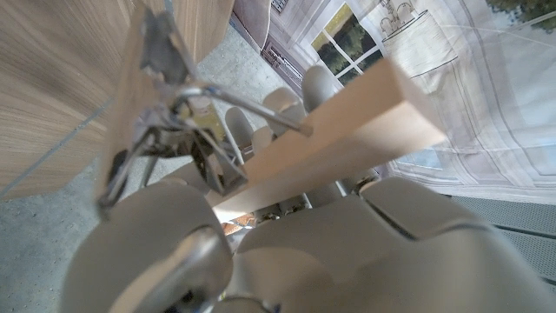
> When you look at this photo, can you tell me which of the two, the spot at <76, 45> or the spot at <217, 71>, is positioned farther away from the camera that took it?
the spot at <217, 71>
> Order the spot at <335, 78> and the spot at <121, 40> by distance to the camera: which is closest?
the spot at <121, 40>
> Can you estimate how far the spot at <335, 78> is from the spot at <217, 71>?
46.2 cm
